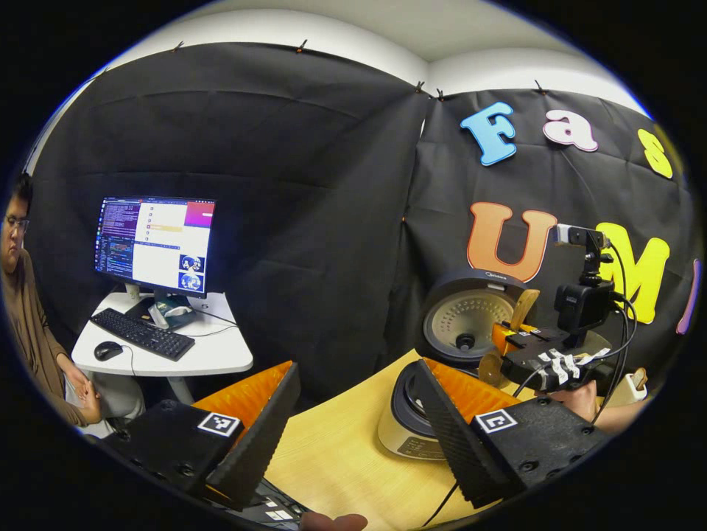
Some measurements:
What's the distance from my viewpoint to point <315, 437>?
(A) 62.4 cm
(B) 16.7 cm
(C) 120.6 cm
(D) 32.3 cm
D
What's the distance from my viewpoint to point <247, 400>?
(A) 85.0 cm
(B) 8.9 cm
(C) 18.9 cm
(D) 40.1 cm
B
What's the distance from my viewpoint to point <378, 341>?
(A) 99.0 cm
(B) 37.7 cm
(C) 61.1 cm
A
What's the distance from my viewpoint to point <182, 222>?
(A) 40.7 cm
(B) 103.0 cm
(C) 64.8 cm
A
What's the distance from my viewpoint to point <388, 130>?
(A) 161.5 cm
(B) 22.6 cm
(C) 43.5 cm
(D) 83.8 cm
D
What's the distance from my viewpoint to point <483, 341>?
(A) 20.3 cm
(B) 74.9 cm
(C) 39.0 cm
C
